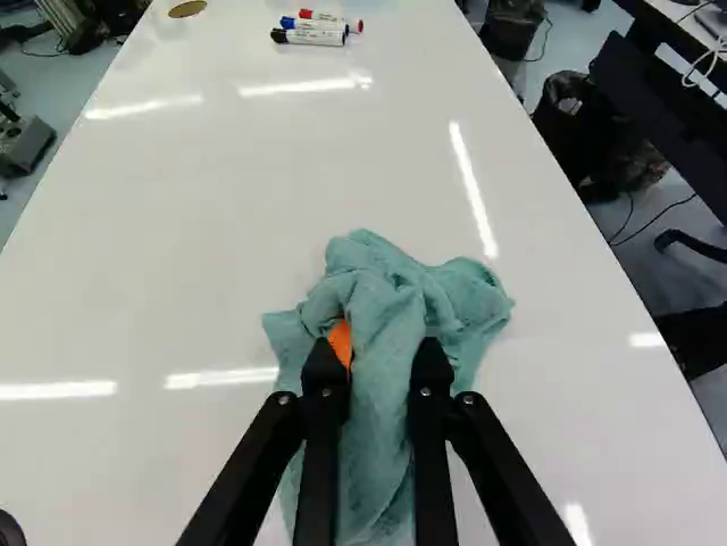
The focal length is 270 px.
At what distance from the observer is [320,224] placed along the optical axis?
26.6 centimetres

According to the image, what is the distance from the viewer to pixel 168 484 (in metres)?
0.17

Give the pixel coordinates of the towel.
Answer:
(392, 298)

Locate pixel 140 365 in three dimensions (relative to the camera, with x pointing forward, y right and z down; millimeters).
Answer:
(209, -182, 64)

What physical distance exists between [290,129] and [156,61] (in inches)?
12.05

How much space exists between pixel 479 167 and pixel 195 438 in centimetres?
35.1

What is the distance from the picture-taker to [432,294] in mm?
188

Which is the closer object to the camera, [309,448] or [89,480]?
[309,448]

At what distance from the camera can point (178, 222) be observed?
27.2cm

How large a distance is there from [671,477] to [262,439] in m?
0.26

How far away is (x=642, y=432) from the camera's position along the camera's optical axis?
18.0 cm

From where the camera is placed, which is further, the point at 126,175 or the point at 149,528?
the point at 126,175

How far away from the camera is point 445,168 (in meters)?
0.30

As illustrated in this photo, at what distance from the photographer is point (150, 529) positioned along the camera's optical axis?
163 millimetres

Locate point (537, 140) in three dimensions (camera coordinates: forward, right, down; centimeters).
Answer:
(31.2, 19.0, -16.6)

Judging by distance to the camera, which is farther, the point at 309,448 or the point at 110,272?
the point at 110,272

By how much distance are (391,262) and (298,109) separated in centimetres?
27.7

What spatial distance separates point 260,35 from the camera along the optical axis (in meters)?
0.45
